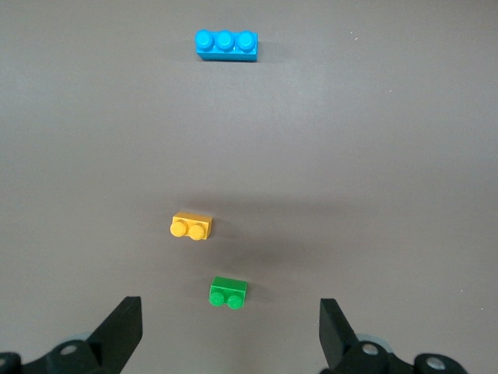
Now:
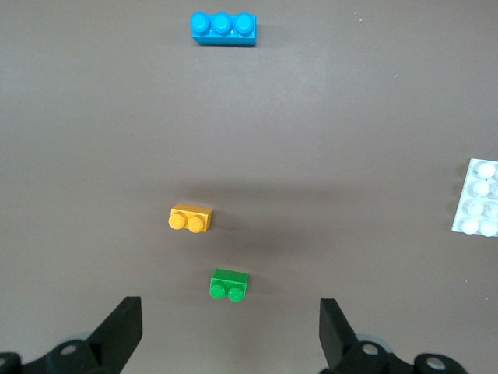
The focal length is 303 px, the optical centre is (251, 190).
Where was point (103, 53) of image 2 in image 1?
[111, 67]
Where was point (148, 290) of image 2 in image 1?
[148, 296]
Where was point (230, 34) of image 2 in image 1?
[233, 50]
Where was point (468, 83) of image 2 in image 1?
[459, 99]
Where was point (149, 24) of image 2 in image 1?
[156, 40]
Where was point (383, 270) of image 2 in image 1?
[380, 279]
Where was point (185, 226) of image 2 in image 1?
[186, 234]
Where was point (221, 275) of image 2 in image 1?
[220, 283]
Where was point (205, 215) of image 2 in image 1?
[206, 223]
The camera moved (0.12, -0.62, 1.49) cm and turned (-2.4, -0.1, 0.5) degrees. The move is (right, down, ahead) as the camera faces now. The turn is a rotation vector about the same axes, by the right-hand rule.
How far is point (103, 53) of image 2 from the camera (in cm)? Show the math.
Same point in image 1: (111, 67)
Lens distortion: small
With the camera's turn undone = (111, 67) rotated by (2.4, 0.1, -0.5) degrees = (108, 53)
Disparity in x = 108 − 103 = 5 px, too small to triangulate
Depth ≈ 48.8 cm
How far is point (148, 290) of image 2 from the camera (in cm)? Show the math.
Same point in image 1: (148, 296)
Lens distortion: small
With the camera's turn undone = (148, 296) rotated by (2.4, 0.1, -0.5) degrees = (151, 283)
Disparity in y = 283 − 290 = -7 px, too small to triangulate
Depth ≈ 57.6 cm
